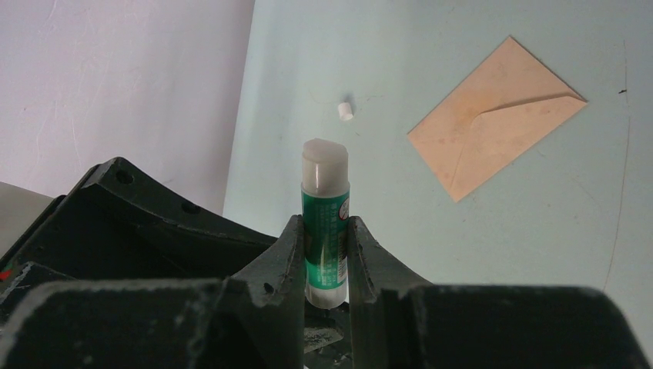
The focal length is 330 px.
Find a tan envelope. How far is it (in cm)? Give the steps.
Position in the image: (493, 146)
Edge pixels: (465, 79), (522, 154)
Size in the image = √((522 − 465)² + (154 − 79)²) = 94 px
Real size ≈ 11.2 cm
Distance from the camera = focal length × real size ÷ size in the image = 330 × 11.2 ÷ 94 = 39.3 cm
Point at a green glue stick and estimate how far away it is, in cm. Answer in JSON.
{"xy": [324, 223], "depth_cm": 12.7}
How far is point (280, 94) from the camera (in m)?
0.641
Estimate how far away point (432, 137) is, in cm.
41.9
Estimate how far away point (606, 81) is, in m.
0.306
